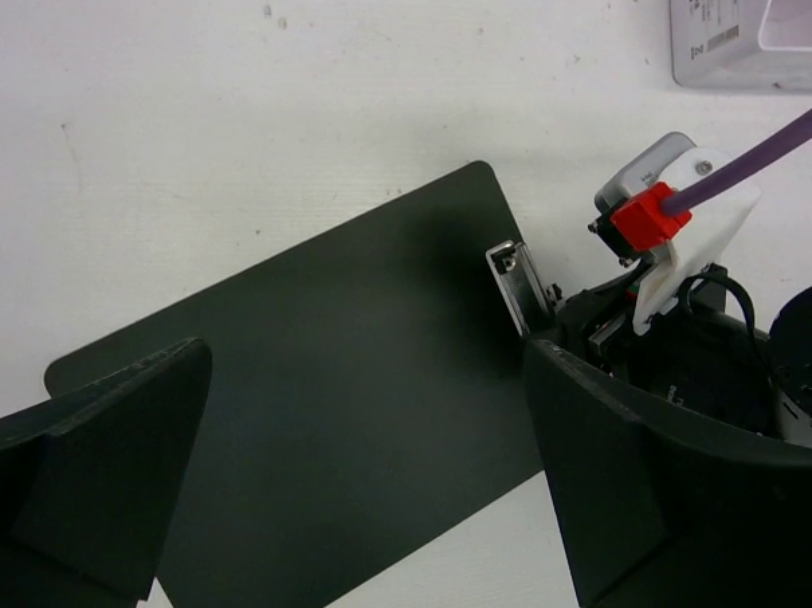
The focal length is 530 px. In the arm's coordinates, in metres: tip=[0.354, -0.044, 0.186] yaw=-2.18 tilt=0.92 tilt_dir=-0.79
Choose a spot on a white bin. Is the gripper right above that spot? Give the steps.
White bin: pixel (745, 24)
Going straight down, the gripper lands at: (308, 323)
Offset right in the image ≈ 0.268 m
Offset up in the image ≈ 0.189 m
Image right, in the arm's axes = (cos(yaw), sin(yaw)) = (cos(-2.18), sin(-2.18)) = (-0.572, -0.820)
Image up, in the arm's axes = (-sin(yaw), cos(yaw)) = (0.820, -0.572)
Move = offset right × image right + offset up × image up = 0.268 × (-0.572, -0.820) + 0.189 × (0.820, -0.572) = (0.002, -0.328) m
Goal = tip + move = (0.354, -0.044) + (0.002, -0.328) = (0.356, -0.372) m
Length of the move = √(0.002² + (-0.328)²) = 0.328 m
Lined up (within 0.02 m)? 0.328 ≥ 0.02, so no
